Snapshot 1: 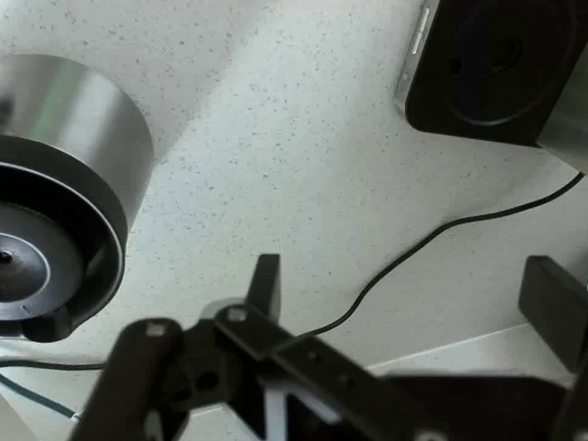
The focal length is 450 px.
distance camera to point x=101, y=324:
54.3 centimetres
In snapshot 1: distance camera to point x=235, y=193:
48.1 centimetres
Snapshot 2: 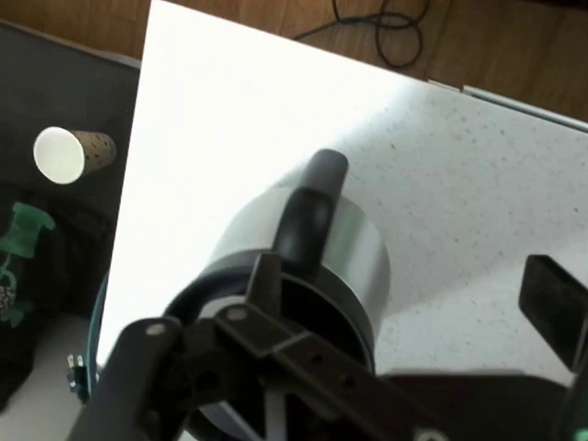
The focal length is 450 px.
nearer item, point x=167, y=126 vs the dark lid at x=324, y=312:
the dark lid at x=324, y=312
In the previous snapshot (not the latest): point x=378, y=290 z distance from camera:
61.7 centimetres
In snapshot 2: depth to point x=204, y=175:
41.9 centimetres
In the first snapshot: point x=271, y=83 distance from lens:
42.3 centimetres
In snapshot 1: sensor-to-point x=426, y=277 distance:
62.3 centimetres
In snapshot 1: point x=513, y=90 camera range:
44.6 centimetres
